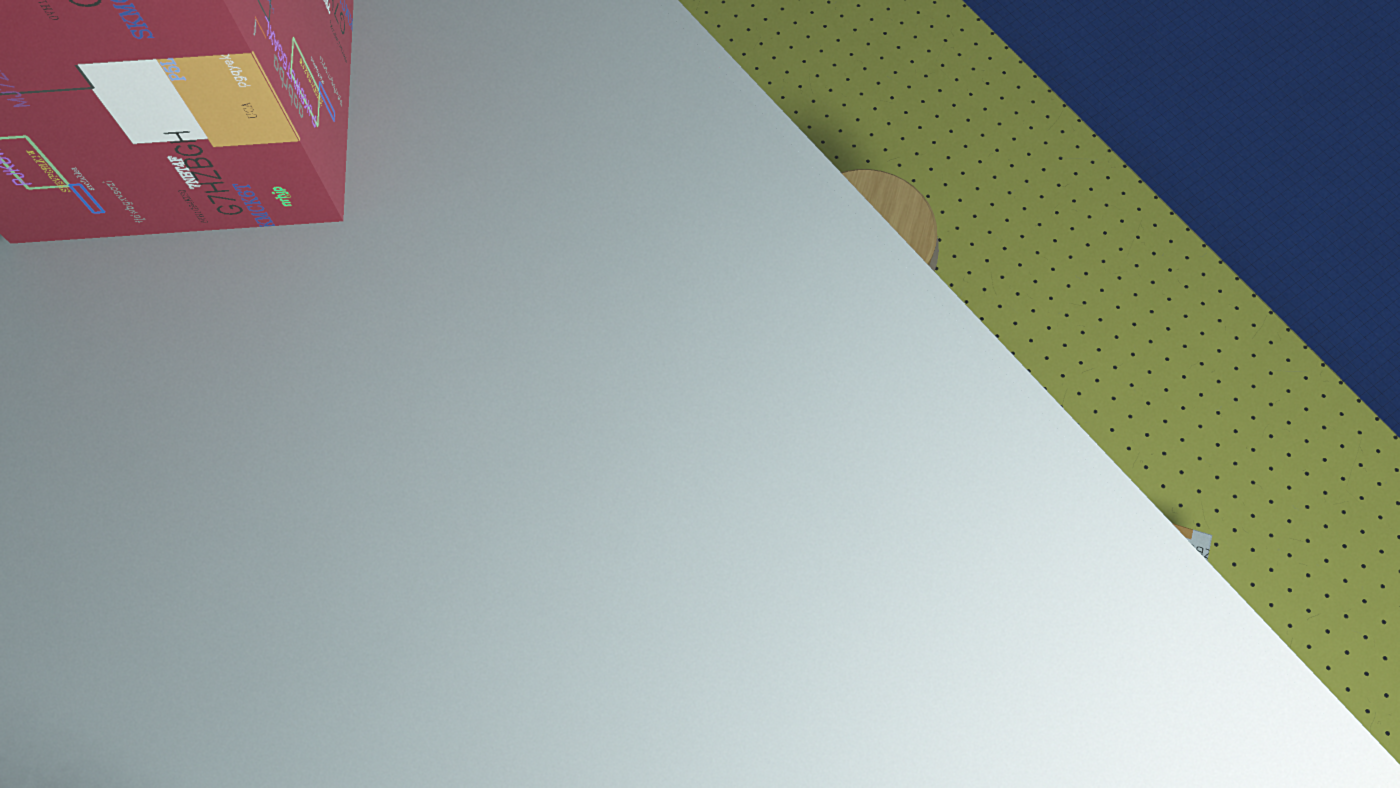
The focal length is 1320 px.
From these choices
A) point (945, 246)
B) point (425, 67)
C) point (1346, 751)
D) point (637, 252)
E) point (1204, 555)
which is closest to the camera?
point (1346, 751)

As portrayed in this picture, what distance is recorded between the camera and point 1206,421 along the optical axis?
33.52 inches

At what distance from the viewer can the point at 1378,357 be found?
4.968 feet

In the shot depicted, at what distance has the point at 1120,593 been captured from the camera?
0.26 m

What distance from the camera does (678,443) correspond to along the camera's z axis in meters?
0.27

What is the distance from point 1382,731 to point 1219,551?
135 millimetres

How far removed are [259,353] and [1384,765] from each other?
0.774ft

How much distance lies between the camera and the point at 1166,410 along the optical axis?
85.5 centimetres

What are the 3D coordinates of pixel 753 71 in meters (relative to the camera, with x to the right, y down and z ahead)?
(0.039, -0.236, 0.964)

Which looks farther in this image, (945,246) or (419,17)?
(945,246)

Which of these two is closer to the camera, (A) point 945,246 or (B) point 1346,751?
(B) point 1346,751

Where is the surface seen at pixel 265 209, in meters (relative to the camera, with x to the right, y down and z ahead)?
(-0.094, -0.040, 0.285)

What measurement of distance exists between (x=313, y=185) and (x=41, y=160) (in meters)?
0.05

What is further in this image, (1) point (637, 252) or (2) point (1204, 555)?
(2) point (1204, 555)

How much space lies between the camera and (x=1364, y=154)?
161.7 centimetres

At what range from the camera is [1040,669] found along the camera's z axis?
251 mm

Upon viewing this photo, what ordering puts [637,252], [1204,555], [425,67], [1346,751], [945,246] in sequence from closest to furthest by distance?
[1346,751] < [637,252] < [425,67] < [1204,555] < [945,246]

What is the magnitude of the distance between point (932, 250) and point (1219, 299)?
0.27m

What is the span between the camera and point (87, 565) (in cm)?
26.3

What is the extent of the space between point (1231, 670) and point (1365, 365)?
1.43 metres

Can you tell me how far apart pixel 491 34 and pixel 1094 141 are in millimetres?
711

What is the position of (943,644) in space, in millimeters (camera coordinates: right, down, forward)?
(47, 48, 253)

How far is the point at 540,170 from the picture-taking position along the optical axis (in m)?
0.30
